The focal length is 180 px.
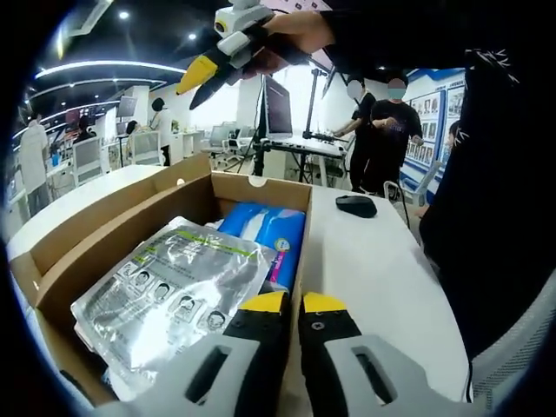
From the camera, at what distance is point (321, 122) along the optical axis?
302.4 centimetres

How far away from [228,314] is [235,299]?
1.2 centimetres

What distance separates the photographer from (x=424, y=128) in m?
1.79

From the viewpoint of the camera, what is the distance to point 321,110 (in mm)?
2943

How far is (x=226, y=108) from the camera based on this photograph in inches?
149.93

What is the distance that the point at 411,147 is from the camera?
2.23 meters

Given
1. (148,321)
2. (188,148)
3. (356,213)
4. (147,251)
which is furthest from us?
(188,148)

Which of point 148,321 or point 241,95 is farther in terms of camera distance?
point 241,95

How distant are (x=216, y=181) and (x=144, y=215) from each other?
132 millimetres

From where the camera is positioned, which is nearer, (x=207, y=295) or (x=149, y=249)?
(x=207, y=295)

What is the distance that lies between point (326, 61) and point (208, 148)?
3.59 meters

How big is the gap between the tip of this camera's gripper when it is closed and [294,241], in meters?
0.06

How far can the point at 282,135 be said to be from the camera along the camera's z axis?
71.3 centimetres

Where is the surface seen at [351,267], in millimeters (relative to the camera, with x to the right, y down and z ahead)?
(86, 76, 232)

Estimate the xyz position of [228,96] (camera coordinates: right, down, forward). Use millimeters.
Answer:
(-1455, -2804, 3680)

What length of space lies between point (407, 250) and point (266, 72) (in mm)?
379

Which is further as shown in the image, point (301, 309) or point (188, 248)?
point (188, 248)

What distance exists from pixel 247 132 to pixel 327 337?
4.19 m

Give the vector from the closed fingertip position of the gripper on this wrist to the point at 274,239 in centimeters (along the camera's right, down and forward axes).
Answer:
(-1.1, -2.3, 5.4)

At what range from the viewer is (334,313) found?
0.08m

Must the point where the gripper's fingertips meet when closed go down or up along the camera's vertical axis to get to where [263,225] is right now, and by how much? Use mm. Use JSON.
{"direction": "up", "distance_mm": 35}

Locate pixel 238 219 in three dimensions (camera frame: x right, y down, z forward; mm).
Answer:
(-58, 9, 207)

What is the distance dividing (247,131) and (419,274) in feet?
13.54

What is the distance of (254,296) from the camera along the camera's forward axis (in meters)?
0.10

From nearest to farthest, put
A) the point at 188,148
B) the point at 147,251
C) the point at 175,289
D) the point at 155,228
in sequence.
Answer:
1. the point at 175,289
2. the point at 147,251
3. the point at 155,228
4. the point at 188,148

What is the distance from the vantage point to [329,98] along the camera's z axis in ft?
9.35

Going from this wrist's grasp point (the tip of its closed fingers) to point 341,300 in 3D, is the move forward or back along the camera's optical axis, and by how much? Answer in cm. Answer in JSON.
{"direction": "forward", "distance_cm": 5.6}
